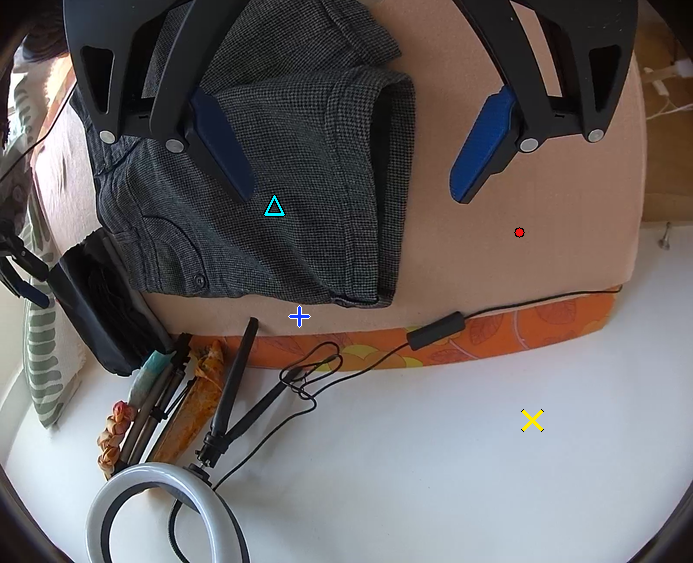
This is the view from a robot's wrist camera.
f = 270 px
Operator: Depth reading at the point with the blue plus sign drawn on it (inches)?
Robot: Measured from the camera, the point with the blue plus sign drawn on it is 11.8 inches away.
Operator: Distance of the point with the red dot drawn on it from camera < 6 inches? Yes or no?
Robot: No
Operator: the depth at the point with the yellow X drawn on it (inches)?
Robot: Relative to the camera, the point with the yellow X drawn on it sits at a depth of 8.2 inches.
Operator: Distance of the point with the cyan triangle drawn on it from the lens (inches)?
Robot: The point with the cyan triangle drawn on it is at a depth of 8.3 inches.
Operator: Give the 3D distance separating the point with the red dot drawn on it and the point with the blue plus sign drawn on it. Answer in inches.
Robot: As the crow flies, the point with the red dot drawn on it to the point with the blue plus sign drawn on it is 9.6 inches.
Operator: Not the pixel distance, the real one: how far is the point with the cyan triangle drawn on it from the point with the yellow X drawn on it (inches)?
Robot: Measured in 3D, the distance from the point with the cyan triangle drawn on it to the point with the yellow X drawn on it is 13.4 inches.
